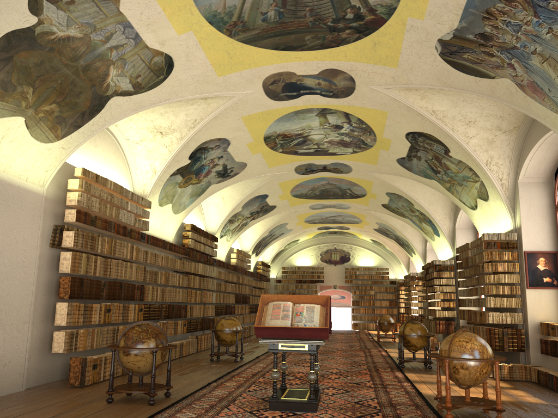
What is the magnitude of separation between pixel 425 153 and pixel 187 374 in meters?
9.74

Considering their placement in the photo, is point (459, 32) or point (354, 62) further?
point (354, 62)

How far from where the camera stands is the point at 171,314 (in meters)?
16.3

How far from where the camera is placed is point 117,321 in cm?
1252

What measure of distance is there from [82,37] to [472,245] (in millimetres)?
12033

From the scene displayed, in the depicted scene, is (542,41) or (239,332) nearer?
(542,41)

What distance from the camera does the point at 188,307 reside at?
59.8 feet

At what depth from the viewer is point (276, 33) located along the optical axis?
1028 cm

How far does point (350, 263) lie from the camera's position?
38.9 meters

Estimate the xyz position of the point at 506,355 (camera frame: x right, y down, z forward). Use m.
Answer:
(6.64, 3.99, 14.09)

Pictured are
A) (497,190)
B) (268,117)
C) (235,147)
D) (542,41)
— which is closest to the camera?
(542,41)

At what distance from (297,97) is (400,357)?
8.52 m

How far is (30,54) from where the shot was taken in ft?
27.1

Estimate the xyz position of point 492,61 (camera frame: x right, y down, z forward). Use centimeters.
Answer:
(409, -302, 926)

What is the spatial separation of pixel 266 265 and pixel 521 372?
24634mm

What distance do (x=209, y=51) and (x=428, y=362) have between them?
10.5 meters

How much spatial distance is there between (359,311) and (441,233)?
1710cm

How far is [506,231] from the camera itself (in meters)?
14.0

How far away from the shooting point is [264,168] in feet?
63.1

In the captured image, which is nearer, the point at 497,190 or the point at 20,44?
the point at 20,44

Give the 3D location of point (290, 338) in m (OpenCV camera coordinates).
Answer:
(0.19, 2.03, 8.19)

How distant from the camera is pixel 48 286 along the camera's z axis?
35.1 ft

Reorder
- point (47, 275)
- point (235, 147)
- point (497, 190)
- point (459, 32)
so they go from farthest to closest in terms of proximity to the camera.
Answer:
1. point (235, 147)
2. point (497, 190)
3. point (47, 275)
4. point (459, 32)
